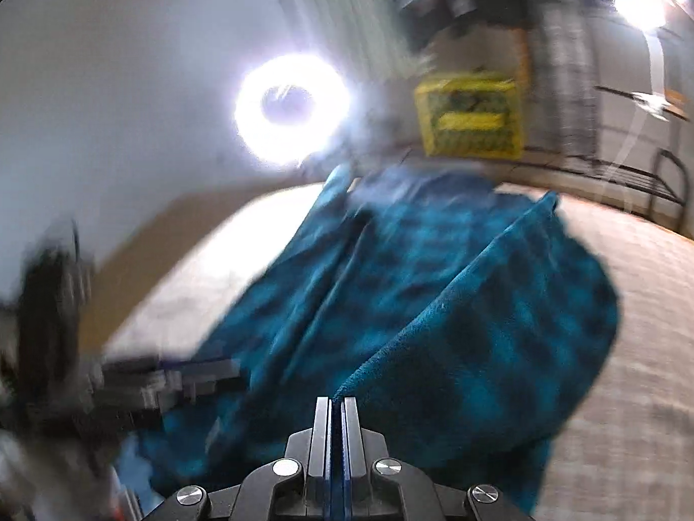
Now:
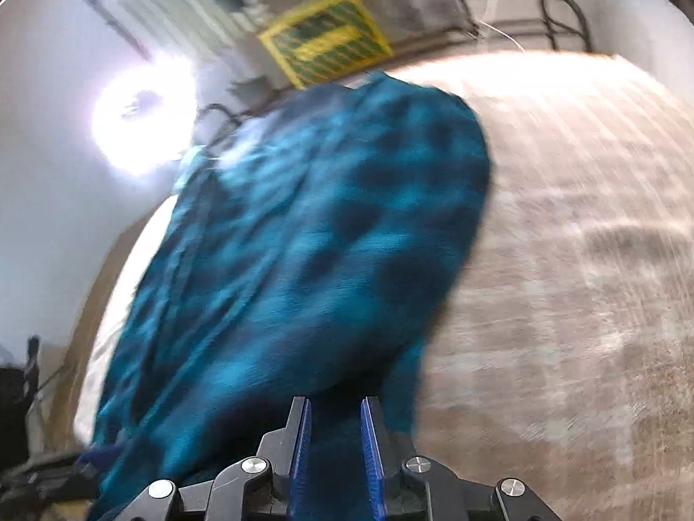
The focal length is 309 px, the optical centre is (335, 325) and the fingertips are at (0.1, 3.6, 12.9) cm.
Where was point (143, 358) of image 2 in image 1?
[269, 359]
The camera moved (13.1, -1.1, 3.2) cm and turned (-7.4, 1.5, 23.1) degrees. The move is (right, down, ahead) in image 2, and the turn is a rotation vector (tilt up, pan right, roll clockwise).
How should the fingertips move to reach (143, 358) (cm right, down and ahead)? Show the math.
In image 1: (269, 359)
Lens distortion: too large to triangulate
Depth: about 26.9 cm
Right of the camera: about -19.4 cm
Down from the camera: about 3.2 cm
From the fingertips = (right, down, depth) - fingertips = (-19.4, 3.2, 26.9) - (0.1, 3.6, 12.9) = (-19.5, -0.4, 14.0) cm
Between the fingers? no
